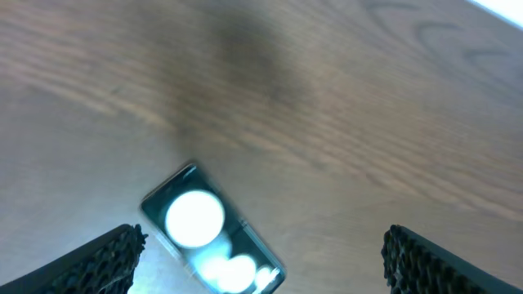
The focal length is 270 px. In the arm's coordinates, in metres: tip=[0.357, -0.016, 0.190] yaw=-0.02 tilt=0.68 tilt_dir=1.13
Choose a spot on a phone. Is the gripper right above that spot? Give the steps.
Phone: pixel (197, 220)
Spot straight below the gripper: (204, 206)
Error right in the image ≈ -0.006 m
Error up in the image ≈ -0.013 m
Image right, in the arm's axes = (cos(yaw), sin(yaw)) = (cos(-0.02), sin(-0.02)) = (1.000, -0.020)
Image up, in the arm's axes = (-sin(yaw), cos(yaw)) = (0.020, 1.000)
Move = error right × image right + error up × image up = -0.006 × (1.000, -0.020) + (-0.013) × (0.020, 1.000) = (-0.006, -0.013) m
Target = tip + move = (0.357, -0.016) + (-0.006, -0.013) = (0.351, -0.029) m
Length of the move = √((-0.006)² + (-0.013)²) = 0.014 m
Lined up (within 0.02 m)? 0.014 < 0.02, so yes
